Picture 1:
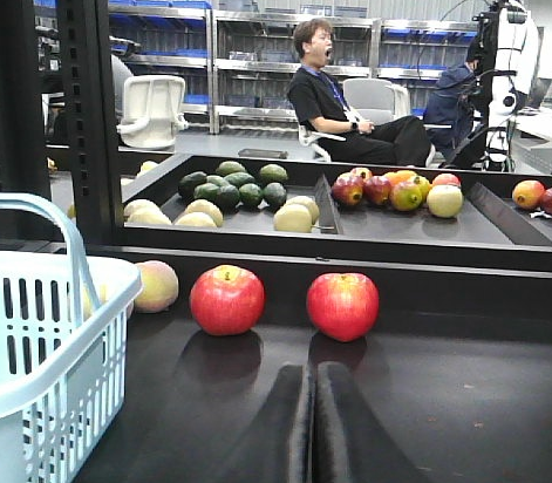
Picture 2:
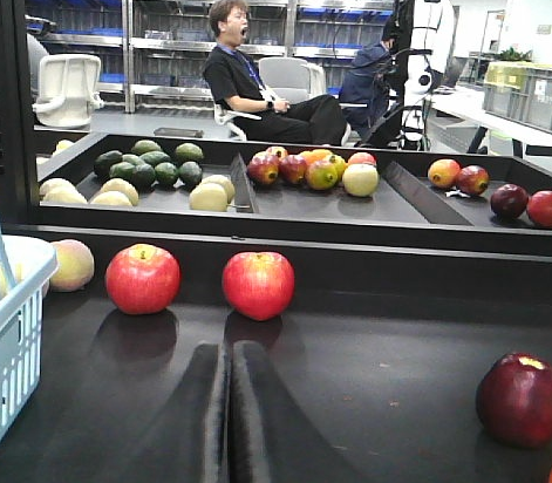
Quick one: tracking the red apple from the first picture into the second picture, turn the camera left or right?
left

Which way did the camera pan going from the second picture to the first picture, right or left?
left

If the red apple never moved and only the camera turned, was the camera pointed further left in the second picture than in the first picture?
no

